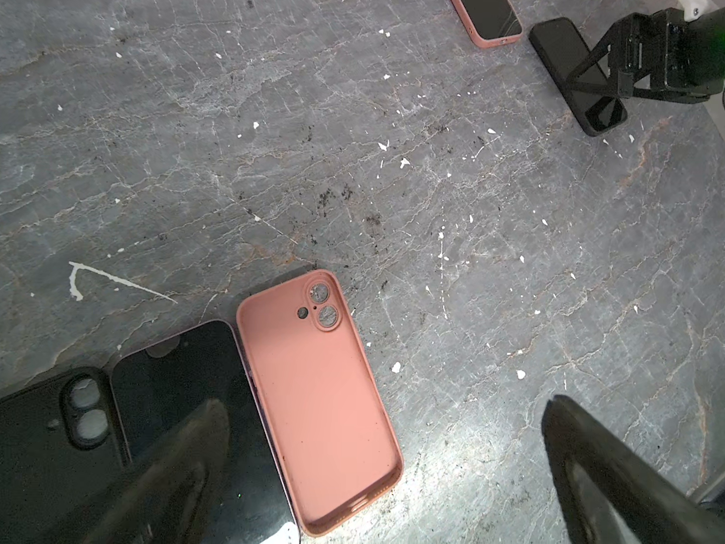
**Question:** What's the distance to the empty black case at 34,455 from the camera position? (Unit: mm) Roughly is fine.
**Answer:** Approximately 184 millimetres.

**Question:** In the real world, how wide is the empty pink case at 320,394? (Unit: mm) Roughly is fine.
**Answer:** It's about 78 millimetres across.

**Question:** How far away from the viewer does the empty pink case at 320,394 sit? (Unit: mm) Roughly is fine.
**Answer:** I'd estimate 234 millimetres.

